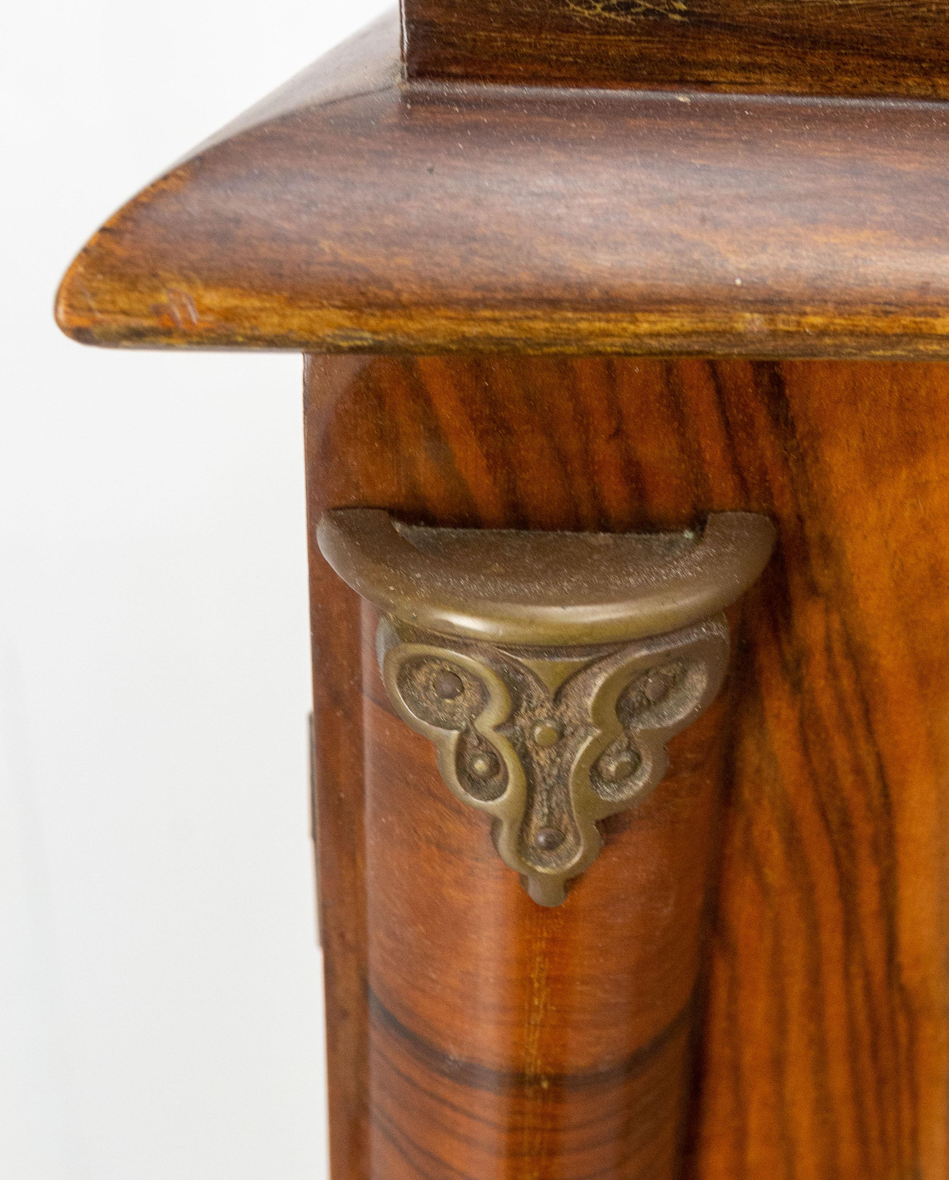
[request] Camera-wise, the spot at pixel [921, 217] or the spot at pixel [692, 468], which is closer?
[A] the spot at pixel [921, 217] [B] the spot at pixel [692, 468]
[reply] [A] the spot at pixel [921, 217]
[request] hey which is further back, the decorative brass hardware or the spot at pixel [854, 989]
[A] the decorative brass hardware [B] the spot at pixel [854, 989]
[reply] [B] the spot at pixel [854, 989]
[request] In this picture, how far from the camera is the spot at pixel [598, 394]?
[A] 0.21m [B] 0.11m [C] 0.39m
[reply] [A] 0.21m
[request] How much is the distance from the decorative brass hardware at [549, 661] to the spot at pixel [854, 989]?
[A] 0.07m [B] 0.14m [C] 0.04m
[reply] [A] 0.07m
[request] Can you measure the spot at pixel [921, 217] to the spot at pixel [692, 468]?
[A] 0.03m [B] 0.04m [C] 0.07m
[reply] [B] 0.04m
